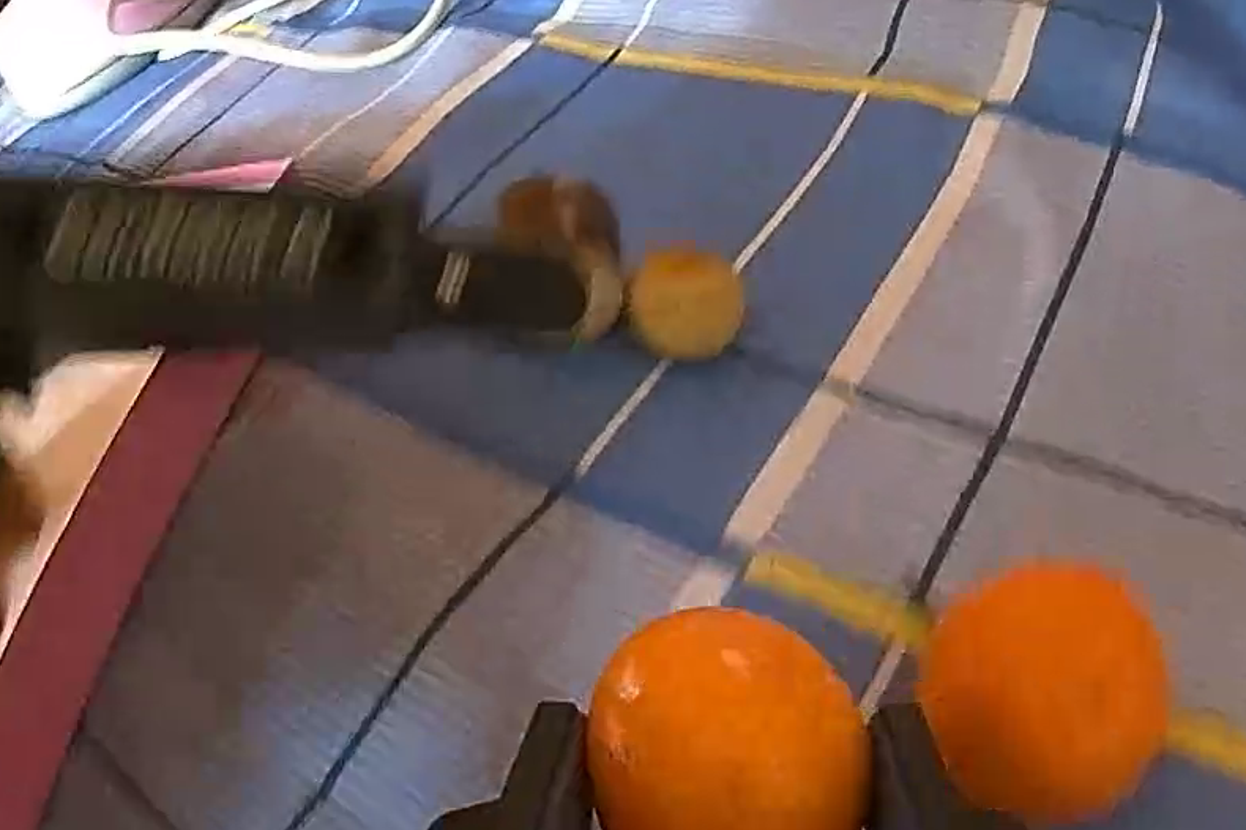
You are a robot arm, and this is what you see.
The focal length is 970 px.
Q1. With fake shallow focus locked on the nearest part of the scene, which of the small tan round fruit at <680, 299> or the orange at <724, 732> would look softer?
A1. the small tan round fruit

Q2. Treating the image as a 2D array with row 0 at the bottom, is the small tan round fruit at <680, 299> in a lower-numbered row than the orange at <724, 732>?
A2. no

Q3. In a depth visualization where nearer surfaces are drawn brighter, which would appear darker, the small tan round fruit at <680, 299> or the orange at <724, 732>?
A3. the small tan round fruit

